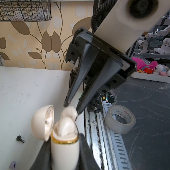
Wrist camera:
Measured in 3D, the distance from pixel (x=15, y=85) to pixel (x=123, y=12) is 62 cm.
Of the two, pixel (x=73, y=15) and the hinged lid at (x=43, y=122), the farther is pixel (x=73, y=15).
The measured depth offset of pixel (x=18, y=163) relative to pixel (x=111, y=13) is 14 cm.
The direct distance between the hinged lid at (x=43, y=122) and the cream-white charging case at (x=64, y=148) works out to 2 cm.
